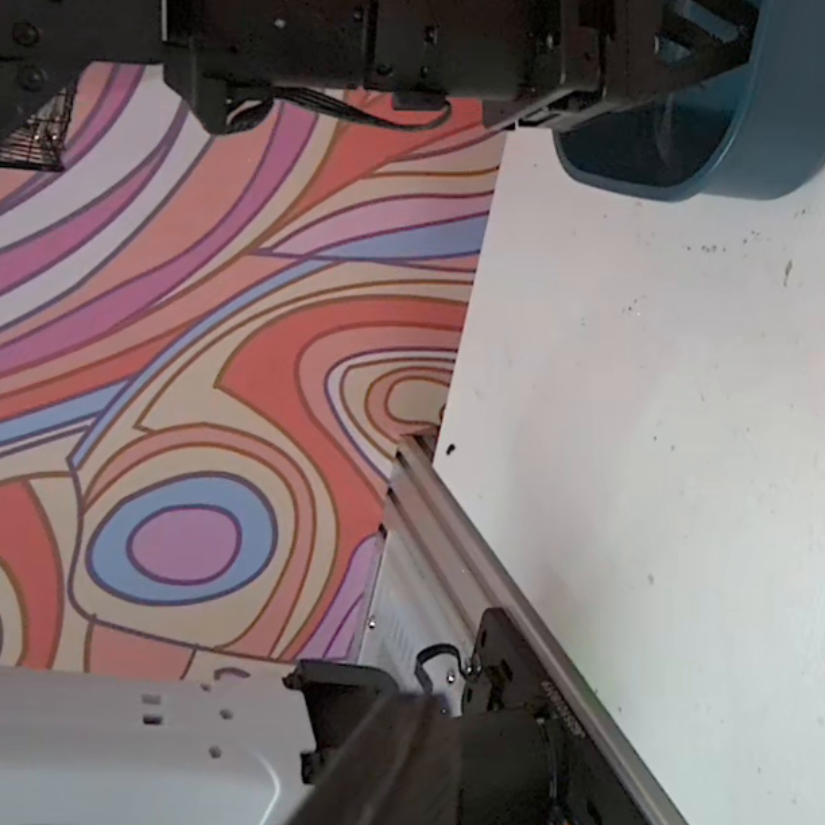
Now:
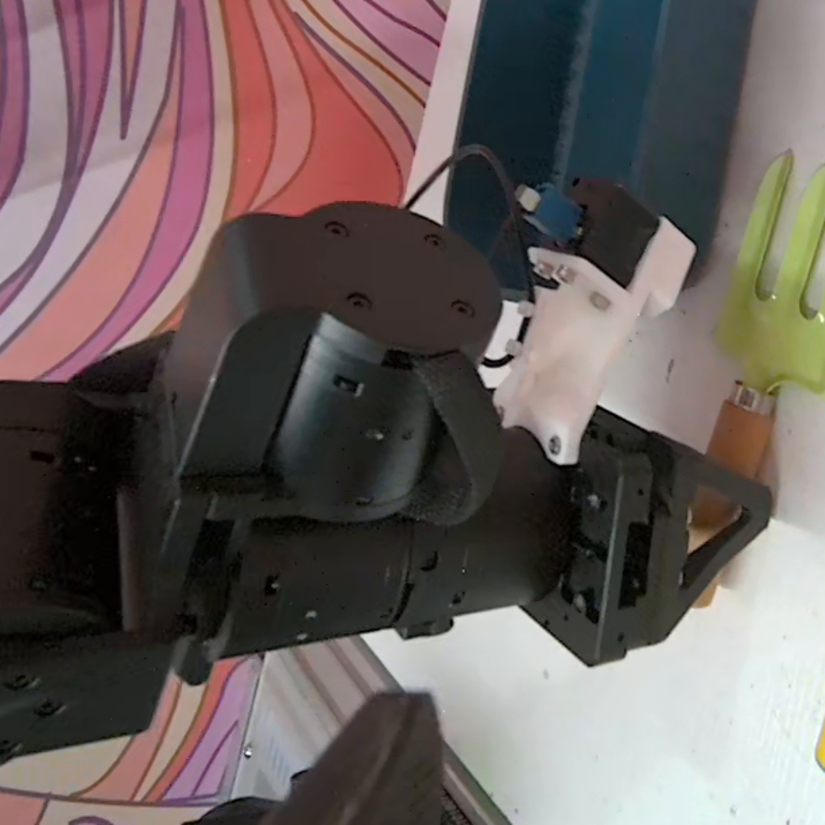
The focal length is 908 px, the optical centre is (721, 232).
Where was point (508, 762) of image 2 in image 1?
[615, 659]
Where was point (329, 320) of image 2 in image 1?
moved
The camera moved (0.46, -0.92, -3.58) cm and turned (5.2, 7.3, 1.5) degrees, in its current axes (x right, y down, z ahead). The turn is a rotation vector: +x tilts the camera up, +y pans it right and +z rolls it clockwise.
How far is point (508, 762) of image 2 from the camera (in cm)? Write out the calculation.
In image 1: (615, 659)
Lens distortion: small, but non-square pixels can throw off triangulation
Depth by eye ≈ 47.3 cm
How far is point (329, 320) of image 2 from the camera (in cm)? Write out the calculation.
In image 1: it moved, so can't triangulate
Depth by eye ≈ 21.4 cm
